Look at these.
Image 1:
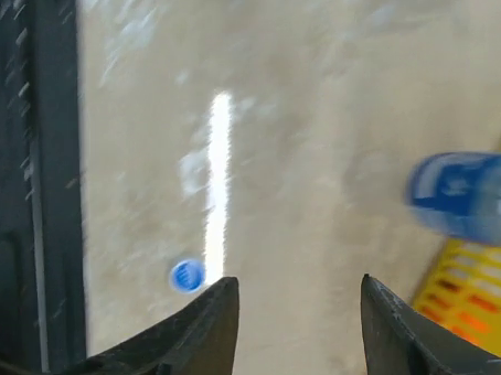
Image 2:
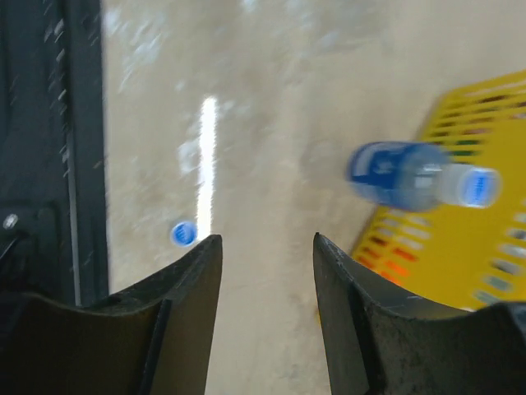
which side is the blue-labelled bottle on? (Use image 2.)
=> Right.
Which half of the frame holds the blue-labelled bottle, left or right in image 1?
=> Right.
